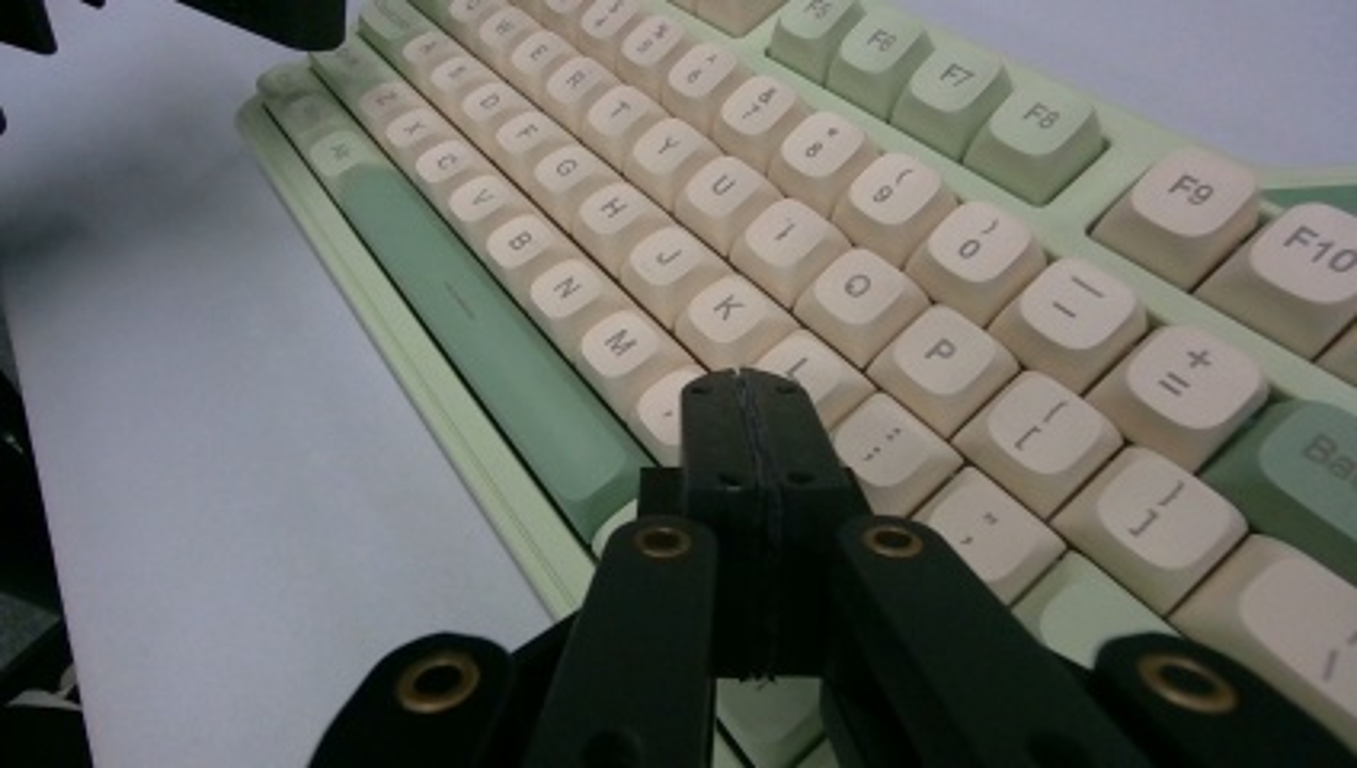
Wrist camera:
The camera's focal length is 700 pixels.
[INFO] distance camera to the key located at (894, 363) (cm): 11.6
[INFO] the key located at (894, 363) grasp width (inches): 0.7
